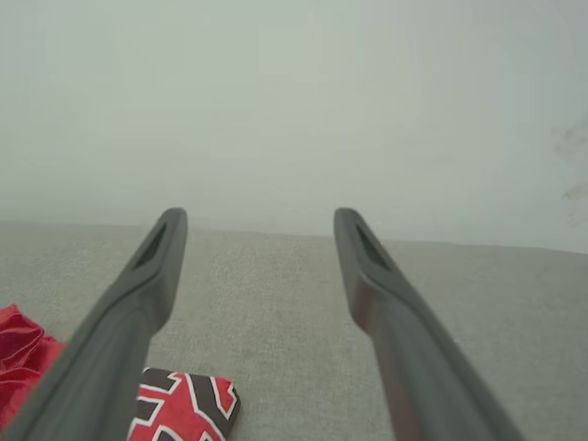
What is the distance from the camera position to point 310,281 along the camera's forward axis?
1.291ft

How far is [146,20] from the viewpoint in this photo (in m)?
0.562

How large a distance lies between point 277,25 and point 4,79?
20.87 inches

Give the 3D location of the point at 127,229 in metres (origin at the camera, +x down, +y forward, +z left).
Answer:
(0.013, 0.525, 0.245)

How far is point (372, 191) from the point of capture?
64.5 cm

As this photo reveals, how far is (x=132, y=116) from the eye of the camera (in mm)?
631

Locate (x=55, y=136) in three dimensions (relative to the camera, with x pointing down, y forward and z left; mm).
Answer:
(-162, 664, 461)

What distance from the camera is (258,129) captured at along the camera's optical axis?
61.8cm

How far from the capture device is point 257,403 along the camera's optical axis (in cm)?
26.0

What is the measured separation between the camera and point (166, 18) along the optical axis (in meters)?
0.559

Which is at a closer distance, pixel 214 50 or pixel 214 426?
pixel 214 426

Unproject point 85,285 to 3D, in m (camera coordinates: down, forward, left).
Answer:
(0.069, 0.378, 0.222)

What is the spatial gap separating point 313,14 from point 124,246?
1.406 feet

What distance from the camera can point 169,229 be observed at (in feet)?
0.303

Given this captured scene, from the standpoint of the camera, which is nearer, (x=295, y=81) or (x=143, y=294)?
(x=143, y=294)

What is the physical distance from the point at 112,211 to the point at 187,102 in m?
0.281

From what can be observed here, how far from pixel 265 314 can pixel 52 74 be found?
605 millimetres

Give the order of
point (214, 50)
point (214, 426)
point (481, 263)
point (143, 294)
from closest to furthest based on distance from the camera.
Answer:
point (143, 294), point (214, 426), point (481, 263), point (214, 50)

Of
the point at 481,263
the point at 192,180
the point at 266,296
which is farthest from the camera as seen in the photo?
the point at 192,180

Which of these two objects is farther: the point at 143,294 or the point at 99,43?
the point at 99,43

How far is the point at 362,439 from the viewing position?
243 mm

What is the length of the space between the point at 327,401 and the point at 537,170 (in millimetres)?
530

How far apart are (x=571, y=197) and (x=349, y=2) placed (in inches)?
18.11
